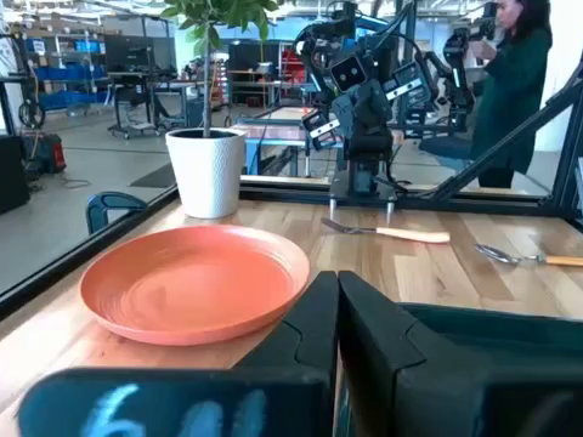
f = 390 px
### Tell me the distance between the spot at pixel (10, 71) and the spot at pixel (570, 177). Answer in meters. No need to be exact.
5.46m

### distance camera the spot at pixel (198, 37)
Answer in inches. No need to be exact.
25in

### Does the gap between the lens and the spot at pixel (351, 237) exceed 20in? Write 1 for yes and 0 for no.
1

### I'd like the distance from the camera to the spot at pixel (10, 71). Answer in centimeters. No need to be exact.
445cm

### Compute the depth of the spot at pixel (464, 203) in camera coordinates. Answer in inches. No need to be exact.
29in

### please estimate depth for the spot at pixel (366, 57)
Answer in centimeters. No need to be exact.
59cm

